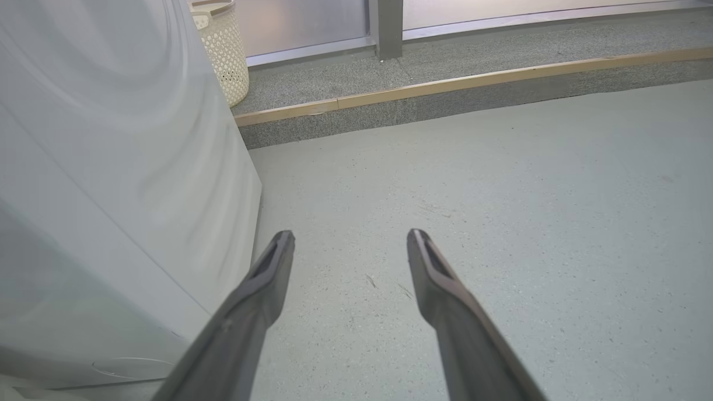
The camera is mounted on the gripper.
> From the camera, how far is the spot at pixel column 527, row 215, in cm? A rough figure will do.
Approximately 65cm.
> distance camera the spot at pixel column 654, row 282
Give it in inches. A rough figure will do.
Approximately 20in.
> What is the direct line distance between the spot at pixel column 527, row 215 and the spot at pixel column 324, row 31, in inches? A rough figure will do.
Approximately 36in.
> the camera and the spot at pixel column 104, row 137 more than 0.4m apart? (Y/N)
N.
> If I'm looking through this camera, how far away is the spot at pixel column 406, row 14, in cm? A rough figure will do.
Approximately 103cm.
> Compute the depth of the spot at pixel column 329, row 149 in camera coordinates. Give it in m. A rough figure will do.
Approximately 0.91m.
